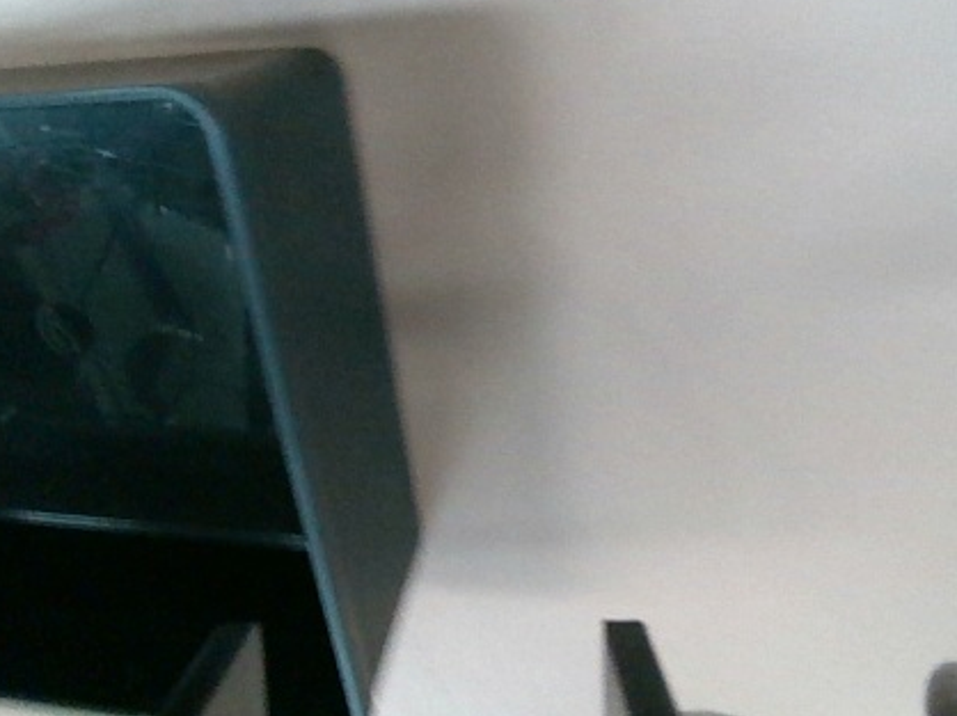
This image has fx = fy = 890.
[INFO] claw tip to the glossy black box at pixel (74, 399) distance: 261 millimetres
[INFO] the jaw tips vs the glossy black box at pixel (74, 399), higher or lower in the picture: lower
